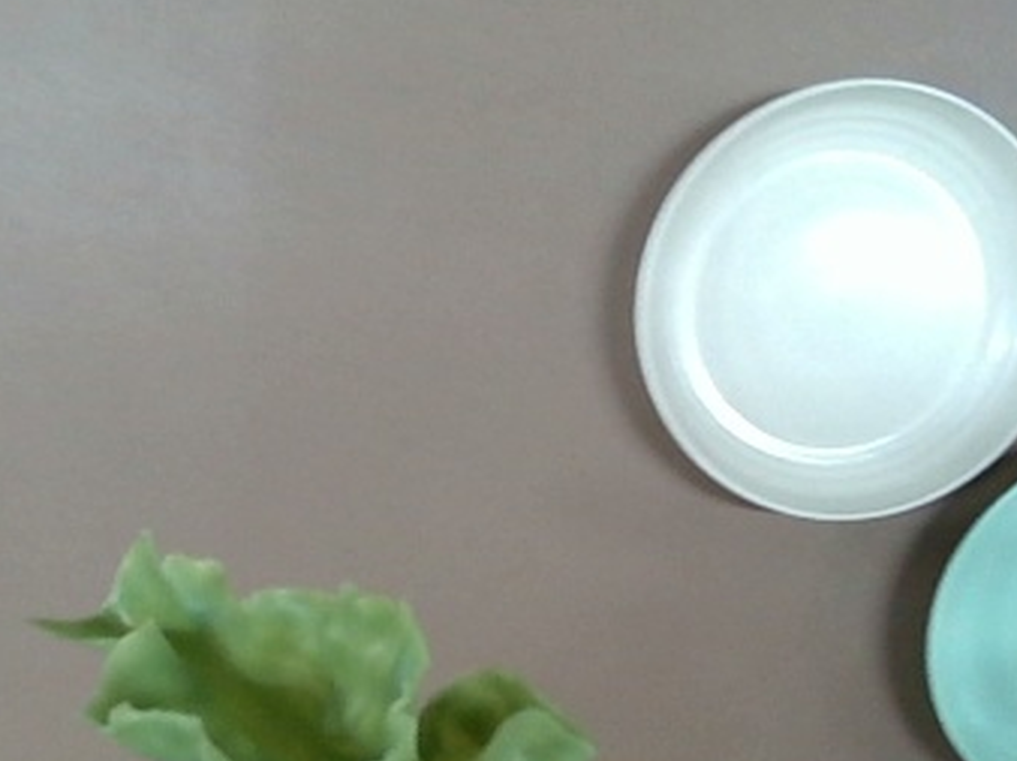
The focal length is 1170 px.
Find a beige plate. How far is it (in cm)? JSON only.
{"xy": [853, 296], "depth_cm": 54.2}
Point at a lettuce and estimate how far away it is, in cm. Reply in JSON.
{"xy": [320, 747], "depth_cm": 14.0}
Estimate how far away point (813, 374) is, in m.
0.550
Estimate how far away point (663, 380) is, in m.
0.537
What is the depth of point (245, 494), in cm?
57.1
